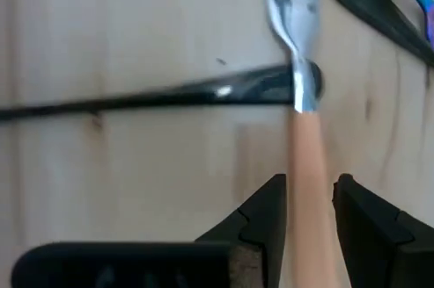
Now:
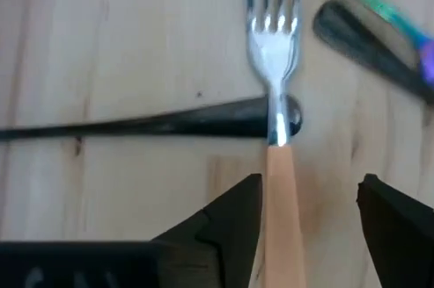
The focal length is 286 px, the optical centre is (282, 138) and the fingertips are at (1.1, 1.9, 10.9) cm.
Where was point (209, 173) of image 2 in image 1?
[236, 143]
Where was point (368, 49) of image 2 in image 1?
[381, 13]
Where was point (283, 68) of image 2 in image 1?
[305, 34]
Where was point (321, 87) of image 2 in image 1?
[340, 52]
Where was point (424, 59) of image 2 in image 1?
[430, 22]
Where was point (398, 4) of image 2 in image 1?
out of view
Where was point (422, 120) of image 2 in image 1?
[424, 81]
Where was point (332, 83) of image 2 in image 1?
[349, 48]
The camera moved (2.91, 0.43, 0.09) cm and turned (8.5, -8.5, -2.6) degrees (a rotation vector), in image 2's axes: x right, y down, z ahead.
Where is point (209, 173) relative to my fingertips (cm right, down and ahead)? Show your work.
Same point in image 1: (236, 143)
Lens distortion: small
Without the rotation = (236, 143) rotated by (-8.5, 8.5, 2.6) degrees = (277, 184)
Disparity in x = 277 - 209 = 68 px
Pixels from centre = 277 - 282 = -5 px
Depth = (focal length × move right - pixels from centre × move ahead) / disparity = (286 × 2.91 - (-5) × 0.09) / 68 = (832.26 - (-0.45)) / 68 = 832.71 / 68 = 12.2 cm
Right of the camera = (x - centre x) × depth / focal length = (209 - 282) × 12.2 / 286 = -3.1 cm
Down from the camera = (y - centre y) × depth / focal length = (173 - 138) × 12.2 / 286 = 1.5 cm
From the fingertips = (right, down, depth) - fingertips = (-3.1, 1.5, 12.2) - (1.1, 1.9, 10.9) = (-4.2, -0.4, 1.3) cm
Between the fingers? maybe
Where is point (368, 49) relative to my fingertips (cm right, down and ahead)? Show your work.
Same point in image 1: (381, 13)
Lens distortion: small
Without the rotation = (381, 13) rotated by (-8.5, 8.5, 2.6) degrees = (430, 60)
Disparity in x = 430 - 368 = 62 px
Pixels from centre = 430 - 282 = 148 px
Depth = (focal length × move right - pixels from centre × move ahead) / disparity = (286 × 2.91 - 148 × 0.09) / 62 = (832.26 - 13.32) / 62 = 818.94 / 62 = 13.2 cm
Right of the camera = (x - centre x) × depth / focal length = (368 - 282) × 13.2 / 286 = 4.0 cm
Down from the camera = (y - centre y) × depth / focal length = (49 - 138) × 13.2 / 286 = -4.1 cm
From the fingertips = (right, down, depth) - fingertips = (4.0, -4.1, 13.2) - (1.1, 1.9, 10.9) = (2.9, -6.0, 2.3) cm
Between the fingers? no
